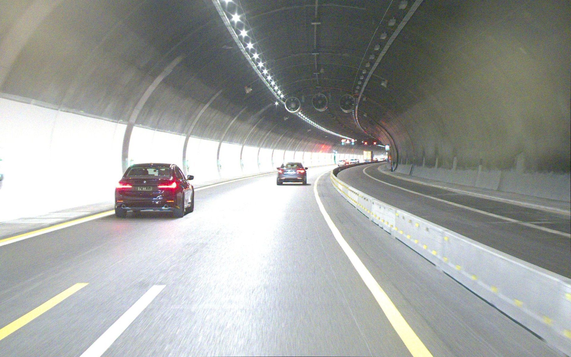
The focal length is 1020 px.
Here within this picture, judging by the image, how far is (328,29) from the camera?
52.1 m

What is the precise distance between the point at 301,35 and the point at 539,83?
18602mm

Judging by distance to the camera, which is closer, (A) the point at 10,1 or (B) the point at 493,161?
(A) the point at 10,1

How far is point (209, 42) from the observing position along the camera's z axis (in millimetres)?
43753

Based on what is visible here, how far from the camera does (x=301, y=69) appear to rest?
73804 mm

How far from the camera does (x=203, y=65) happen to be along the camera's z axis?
48.3 meters

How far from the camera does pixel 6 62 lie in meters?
23.3

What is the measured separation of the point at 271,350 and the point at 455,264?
5808 millimetres

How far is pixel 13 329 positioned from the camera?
914 centimetres

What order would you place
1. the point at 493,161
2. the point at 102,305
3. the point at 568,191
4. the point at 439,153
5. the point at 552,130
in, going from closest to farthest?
1. the point at 102,305
2. the point at 568,191
3. the point at 552,130
4. the point at 493,161
5. the point at 439,153

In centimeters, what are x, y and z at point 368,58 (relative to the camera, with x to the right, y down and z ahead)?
(534, -724, 6390)

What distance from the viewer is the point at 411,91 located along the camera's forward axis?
7173 centimetres

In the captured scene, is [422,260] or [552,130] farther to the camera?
[552,130]

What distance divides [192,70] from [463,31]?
512 inches

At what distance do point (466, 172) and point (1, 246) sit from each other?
150ft

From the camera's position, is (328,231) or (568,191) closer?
(328,231)

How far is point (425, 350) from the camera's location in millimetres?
8268

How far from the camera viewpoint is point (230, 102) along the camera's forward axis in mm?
69174

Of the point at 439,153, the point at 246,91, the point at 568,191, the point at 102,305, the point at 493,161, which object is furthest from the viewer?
the point at 439,153

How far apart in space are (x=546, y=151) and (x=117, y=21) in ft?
62.0

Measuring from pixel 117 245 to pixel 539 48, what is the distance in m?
20.3

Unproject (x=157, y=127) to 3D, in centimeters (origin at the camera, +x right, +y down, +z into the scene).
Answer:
(-599, -222, 4828)

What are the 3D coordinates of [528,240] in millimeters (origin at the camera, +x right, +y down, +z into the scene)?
(4647, 1234, 19330)
